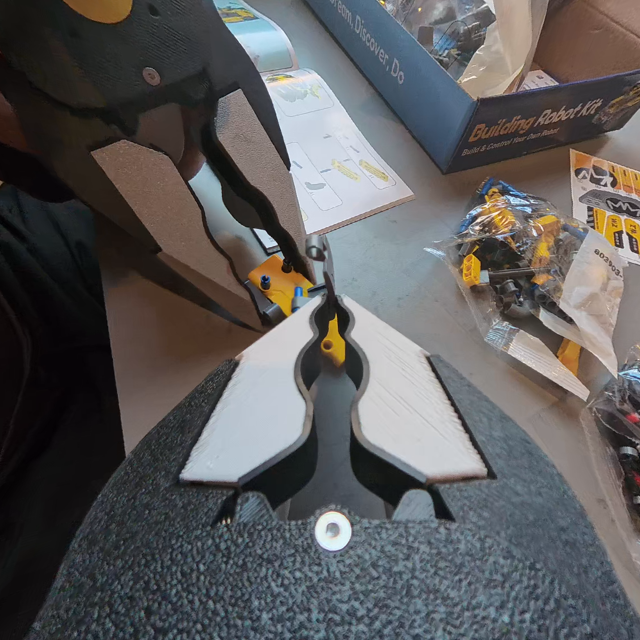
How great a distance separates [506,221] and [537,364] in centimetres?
9.1

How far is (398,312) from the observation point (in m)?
0.20

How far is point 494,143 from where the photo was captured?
9.91 inches

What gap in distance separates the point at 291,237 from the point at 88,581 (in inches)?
5.84

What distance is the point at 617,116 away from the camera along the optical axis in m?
0.29

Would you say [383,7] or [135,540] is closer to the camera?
[135,540]

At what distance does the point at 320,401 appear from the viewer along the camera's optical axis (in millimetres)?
166

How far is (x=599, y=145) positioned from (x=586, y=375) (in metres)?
0.27

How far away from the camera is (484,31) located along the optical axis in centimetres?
29.7

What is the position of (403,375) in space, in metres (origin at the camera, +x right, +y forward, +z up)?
(0.024, 0.088, -0.016)

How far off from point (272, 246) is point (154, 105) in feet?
0.29

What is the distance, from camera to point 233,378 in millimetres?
89

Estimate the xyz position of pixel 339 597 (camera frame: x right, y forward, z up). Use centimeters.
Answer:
(0.3, 4.3, -3.9)

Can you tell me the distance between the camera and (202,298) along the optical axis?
18.9cm

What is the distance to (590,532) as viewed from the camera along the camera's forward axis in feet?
0.17

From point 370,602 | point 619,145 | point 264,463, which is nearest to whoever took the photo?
point 370,602

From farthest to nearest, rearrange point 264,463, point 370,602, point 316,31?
point 316,31 > point 264,463 > point 370,602

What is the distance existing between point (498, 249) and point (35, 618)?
0.36 metres

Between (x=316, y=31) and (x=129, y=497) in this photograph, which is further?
(x=316, y=31)

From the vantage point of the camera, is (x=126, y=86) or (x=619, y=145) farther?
(x=619, y=145)

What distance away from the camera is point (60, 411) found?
9.84 inches

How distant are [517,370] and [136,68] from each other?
9.17 inches

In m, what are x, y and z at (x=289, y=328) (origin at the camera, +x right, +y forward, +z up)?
(-0.010, 0.111, -0.003)
